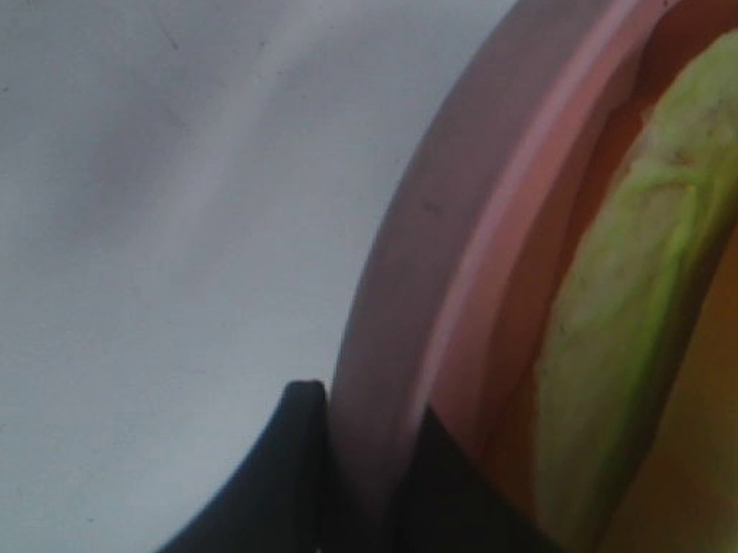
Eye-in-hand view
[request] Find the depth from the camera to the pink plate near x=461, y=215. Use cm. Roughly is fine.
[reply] 8 cm
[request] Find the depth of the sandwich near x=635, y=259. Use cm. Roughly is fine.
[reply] 12 cm
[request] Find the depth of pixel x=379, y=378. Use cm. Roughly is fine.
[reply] 9 cm
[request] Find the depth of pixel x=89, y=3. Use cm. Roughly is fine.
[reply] 20 cm
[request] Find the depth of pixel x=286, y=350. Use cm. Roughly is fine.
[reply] 28 cm
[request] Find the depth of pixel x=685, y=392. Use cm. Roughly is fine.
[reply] 12 cm
